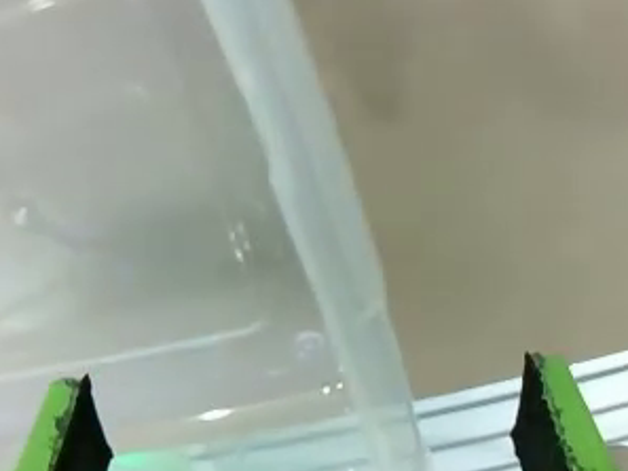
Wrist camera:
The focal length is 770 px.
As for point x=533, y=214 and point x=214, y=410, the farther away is point x=214, y=410.
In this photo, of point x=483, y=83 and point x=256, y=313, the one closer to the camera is point x=483, y=83.
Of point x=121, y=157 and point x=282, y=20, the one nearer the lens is point x=282, y=20.
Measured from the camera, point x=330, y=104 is 0.190 m away.
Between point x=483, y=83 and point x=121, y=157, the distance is 0.099 m.
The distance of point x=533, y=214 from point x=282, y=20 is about 0.085 m.
